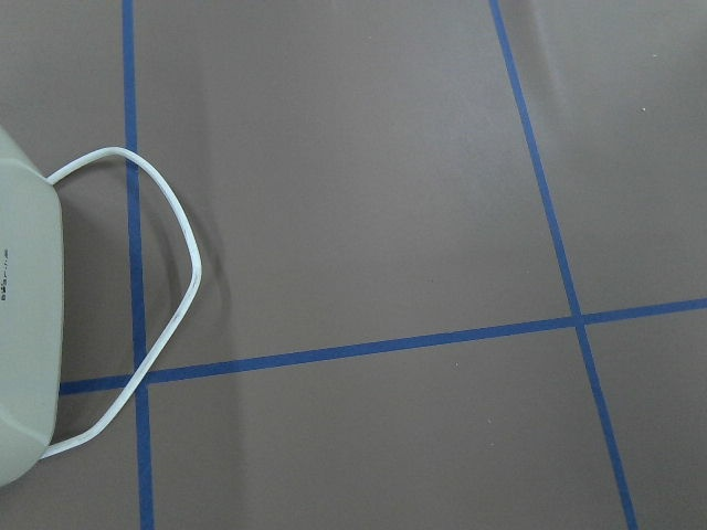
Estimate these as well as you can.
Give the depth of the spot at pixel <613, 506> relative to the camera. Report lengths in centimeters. 45.7
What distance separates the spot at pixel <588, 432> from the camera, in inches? 18.6
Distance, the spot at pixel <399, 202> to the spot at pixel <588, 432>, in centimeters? 27.7
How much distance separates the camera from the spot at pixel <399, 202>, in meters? 0.502
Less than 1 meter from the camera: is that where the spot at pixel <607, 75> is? Yes
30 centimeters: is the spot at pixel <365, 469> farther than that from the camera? Yes
